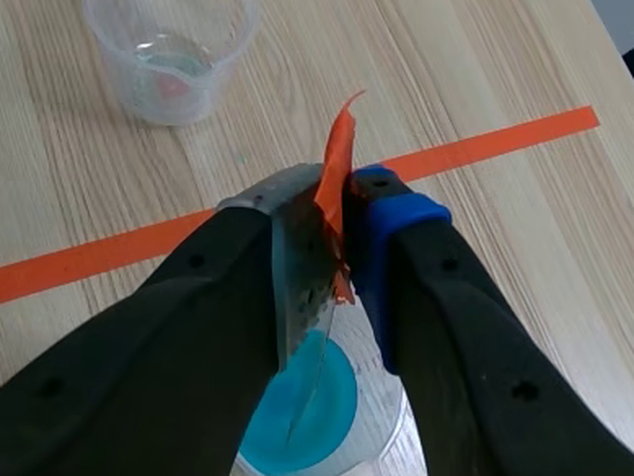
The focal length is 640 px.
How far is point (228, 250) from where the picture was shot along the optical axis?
9.7cm

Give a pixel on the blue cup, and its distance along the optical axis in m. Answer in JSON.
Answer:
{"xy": [300, 418], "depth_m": 0.381}

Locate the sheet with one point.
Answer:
(338, 173)

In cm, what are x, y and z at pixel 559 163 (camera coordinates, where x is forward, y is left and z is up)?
(49.2, -19.5, 5.9)

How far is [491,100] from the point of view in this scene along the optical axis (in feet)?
1.622

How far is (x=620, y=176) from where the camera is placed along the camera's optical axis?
50.2 centimetres

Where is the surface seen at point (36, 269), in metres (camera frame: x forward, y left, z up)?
(0.386, 0.157, -0.017)

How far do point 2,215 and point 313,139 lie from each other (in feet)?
0.637

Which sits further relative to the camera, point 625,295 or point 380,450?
point 625,295

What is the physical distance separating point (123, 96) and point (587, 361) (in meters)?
0.362

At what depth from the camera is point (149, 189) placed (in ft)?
1.356

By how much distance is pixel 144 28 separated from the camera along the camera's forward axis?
44.3cm

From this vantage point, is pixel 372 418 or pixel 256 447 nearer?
pixel 256 447

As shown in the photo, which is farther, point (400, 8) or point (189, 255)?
point (400, 8)

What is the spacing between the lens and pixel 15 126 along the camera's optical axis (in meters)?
0.407

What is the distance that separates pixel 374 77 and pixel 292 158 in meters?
0.096

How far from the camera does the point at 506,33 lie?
517 millimetres

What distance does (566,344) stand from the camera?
0.447m

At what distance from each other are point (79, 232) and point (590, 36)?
450 mm
